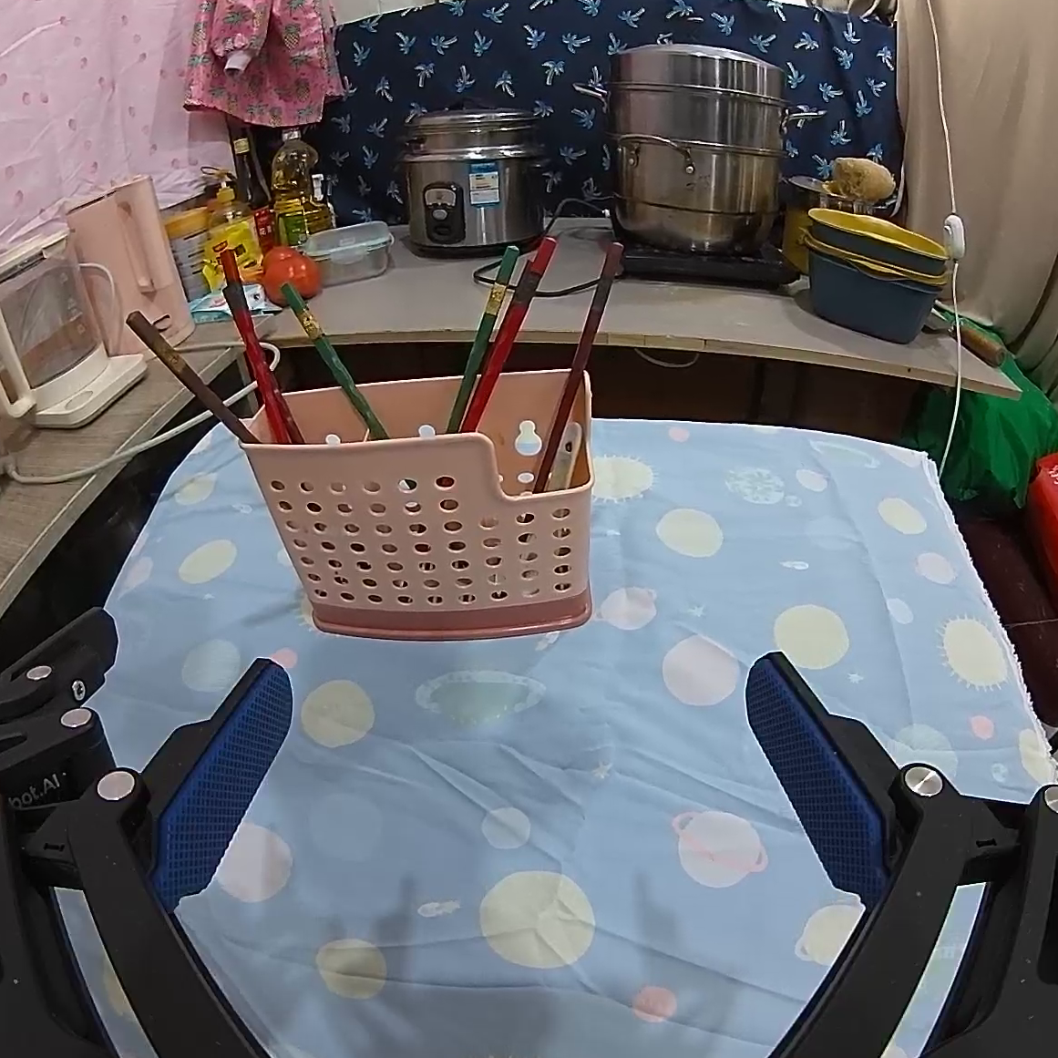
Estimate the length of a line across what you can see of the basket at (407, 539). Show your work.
Real span: about 15.7 cm
Edges: (414, 381), (433, 639)
Apparent span = sqrt((433 - 414)^2 + (639 - 381)^2) = 259 px
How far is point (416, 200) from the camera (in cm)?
84.2
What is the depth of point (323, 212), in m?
0.93
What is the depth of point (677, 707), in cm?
29.4
